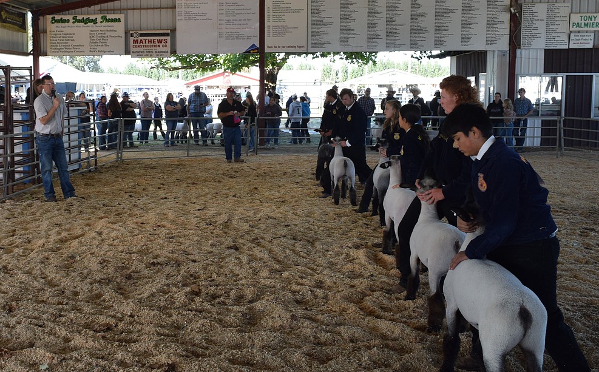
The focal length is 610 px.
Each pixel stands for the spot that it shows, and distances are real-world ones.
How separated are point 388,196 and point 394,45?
12.4m

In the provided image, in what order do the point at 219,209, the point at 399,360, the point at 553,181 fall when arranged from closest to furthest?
the point at 399,360
the point at 219,209
the point at 553,181

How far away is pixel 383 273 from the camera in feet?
17.2

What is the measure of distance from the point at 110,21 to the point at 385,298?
1634 cm

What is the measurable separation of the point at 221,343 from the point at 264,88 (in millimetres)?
14895

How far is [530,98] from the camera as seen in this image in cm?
1769

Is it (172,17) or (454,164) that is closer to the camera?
(454,164)

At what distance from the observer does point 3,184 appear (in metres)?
8.92

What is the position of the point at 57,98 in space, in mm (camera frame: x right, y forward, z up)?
(-3344, 8563, 1219)

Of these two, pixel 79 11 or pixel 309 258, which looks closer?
pixel 309 258

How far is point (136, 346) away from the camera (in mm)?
3737

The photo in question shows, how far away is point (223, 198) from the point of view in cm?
913

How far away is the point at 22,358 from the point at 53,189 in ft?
19.1

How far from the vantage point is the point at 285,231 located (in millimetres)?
6896

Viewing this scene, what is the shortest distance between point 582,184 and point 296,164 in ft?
19.4

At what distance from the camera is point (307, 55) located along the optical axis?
76.1 ft

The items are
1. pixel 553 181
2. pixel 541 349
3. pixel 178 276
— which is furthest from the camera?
pixel 553 181

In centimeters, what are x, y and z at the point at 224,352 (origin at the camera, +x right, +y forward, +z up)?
(-44, 365, -99)

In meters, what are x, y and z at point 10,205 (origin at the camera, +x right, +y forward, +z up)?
(-3.92, 8.41, -0.26)

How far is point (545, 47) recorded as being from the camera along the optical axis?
16973 millimetres

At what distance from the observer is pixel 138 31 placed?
1851 cm

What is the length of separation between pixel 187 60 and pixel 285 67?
137 ft

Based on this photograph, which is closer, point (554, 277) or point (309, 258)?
point (554, 277)
